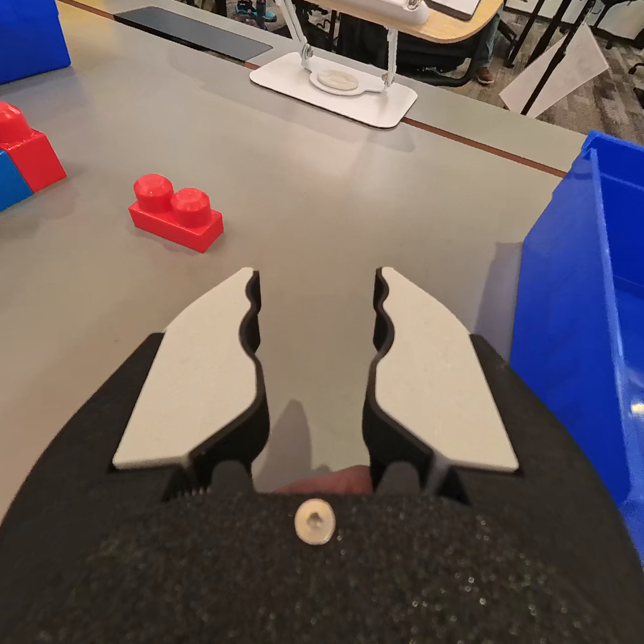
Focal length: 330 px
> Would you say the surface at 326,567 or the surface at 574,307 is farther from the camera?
the surface at 574,307
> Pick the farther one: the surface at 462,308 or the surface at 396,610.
the surface at 462,308
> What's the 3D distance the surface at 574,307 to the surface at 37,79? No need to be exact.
roughly 57 centimeters
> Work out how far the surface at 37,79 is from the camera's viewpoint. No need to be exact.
roughly 36 centimeters
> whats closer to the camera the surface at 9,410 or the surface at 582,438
the surface at 582,438
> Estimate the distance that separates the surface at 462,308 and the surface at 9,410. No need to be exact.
roughly 30 centimeters
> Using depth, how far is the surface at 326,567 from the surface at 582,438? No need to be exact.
roughly 13 centimeters
